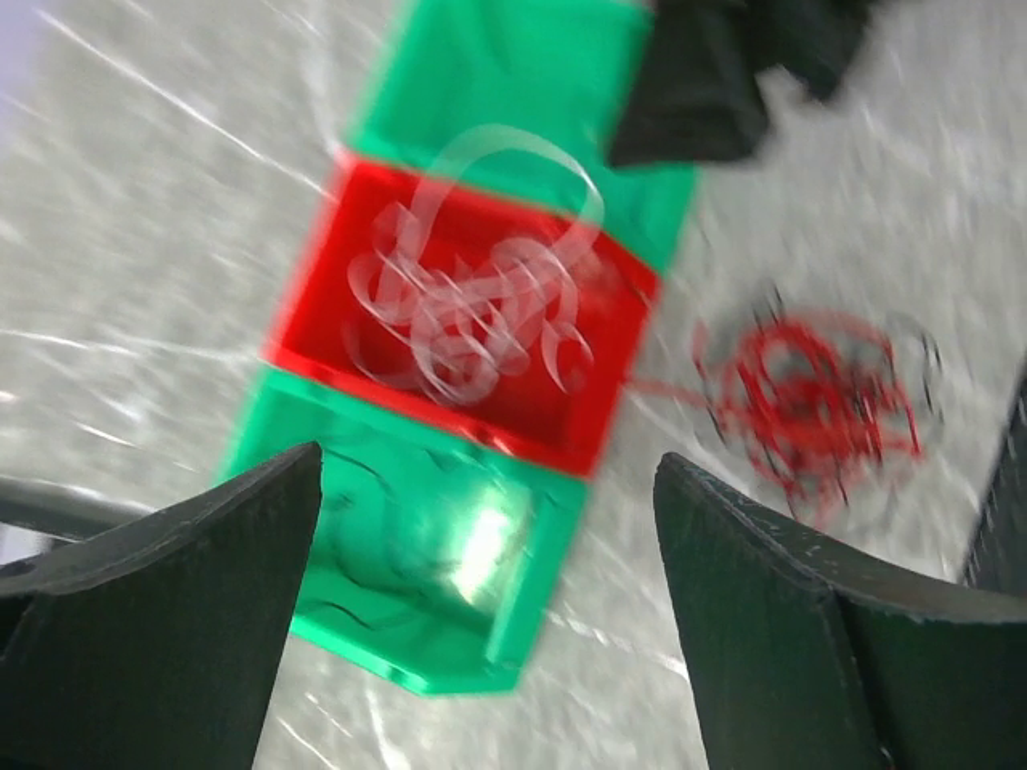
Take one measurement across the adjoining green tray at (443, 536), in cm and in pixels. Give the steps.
Physical size ≈ 11.7 cm
Edge pixels: (343, 655), (427, 426)
Size in the image = √((427 - 343)² + (655 - 426)²) = 244 px
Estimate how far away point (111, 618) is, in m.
0.072
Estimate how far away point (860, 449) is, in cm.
35.2
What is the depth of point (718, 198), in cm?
38.0
